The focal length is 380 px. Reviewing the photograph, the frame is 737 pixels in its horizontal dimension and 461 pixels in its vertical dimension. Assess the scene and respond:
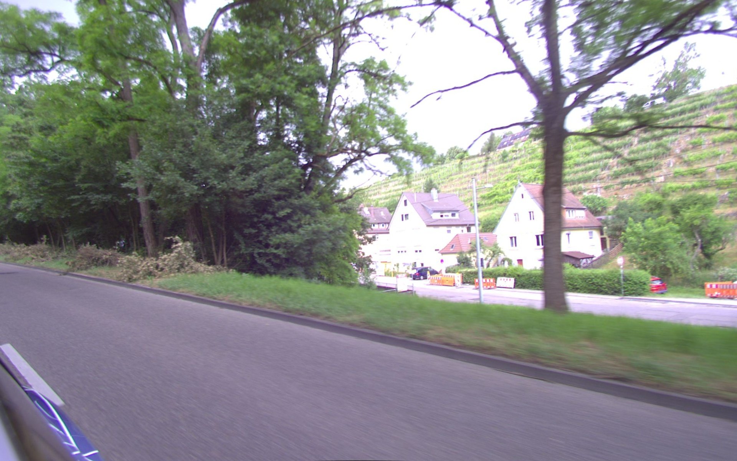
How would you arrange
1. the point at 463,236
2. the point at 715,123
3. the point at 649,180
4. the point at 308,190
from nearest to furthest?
the point at 715,123, the point at 649,180, the point at 308,190, the point at 463,236

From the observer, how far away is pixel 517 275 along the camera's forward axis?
3721 centimetres

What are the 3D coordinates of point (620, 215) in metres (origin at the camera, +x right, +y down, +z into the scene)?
(29.03, -1.52, 43.20)

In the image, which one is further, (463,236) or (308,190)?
(463,236)

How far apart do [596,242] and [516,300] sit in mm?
20716

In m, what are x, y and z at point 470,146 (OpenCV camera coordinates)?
(2.83, -2.11, 10.07)

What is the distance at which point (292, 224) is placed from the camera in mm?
13691

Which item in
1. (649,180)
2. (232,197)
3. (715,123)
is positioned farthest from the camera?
(232,197)

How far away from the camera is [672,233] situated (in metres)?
31.9

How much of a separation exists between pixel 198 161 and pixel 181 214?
12.1ft

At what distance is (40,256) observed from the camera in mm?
20485

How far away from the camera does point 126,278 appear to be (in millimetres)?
11359

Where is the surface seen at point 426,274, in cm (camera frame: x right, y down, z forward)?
(884, 614, 5332)

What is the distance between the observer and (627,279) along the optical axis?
93.4 ft

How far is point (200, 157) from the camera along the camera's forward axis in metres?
12.0

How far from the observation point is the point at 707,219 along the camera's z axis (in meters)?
31.8

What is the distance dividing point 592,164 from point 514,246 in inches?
1279

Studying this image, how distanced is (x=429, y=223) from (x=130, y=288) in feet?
168

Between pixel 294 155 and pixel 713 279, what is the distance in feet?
110

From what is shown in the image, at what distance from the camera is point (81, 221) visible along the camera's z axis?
23.6 m

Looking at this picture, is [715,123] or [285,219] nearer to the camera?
[715,123]

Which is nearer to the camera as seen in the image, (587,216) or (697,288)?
(697,288)

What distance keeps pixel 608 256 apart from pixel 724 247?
32.1ft
